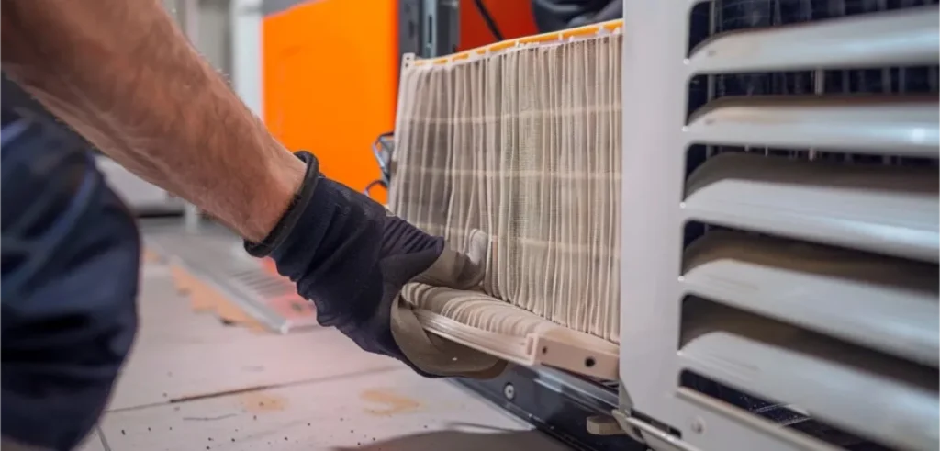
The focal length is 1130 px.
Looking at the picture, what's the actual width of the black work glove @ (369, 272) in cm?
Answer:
11.4 cm
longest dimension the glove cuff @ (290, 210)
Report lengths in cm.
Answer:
9.4 cm
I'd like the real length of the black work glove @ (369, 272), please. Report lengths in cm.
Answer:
22.8 cm
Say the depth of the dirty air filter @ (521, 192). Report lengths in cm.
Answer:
100.4 cm
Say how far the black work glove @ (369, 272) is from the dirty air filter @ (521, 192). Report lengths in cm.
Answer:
15.3 cm
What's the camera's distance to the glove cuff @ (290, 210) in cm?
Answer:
93.9 cm
